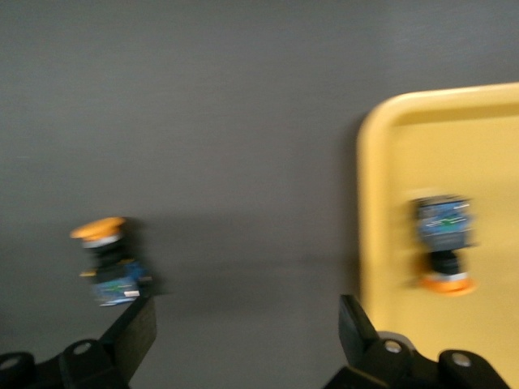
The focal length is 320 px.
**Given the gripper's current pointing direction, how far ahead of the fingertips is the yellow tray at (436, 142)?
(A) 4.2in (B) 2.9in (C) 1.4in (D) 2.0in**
A

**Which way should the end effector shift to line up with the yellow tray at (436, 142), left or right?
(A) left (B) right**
B

